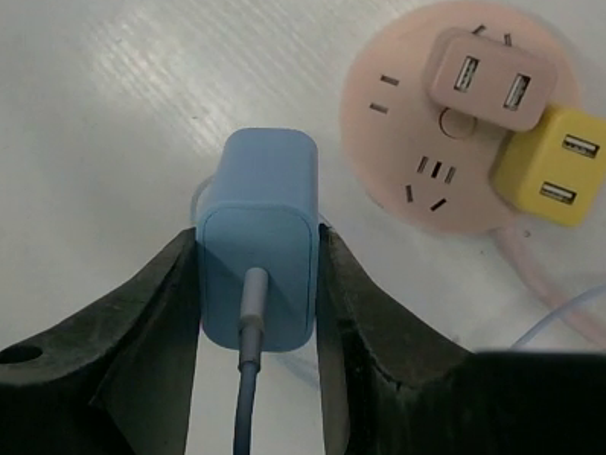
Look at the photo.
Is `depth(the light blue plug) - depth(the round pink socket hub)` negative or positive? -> Negative
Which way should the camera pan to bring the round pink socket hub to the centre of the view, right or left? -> Right
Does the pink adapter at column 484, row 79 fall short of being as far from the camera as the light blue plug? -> No
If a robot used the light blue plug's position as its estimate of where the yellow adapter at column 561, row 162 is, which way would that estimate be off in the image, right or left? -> Left
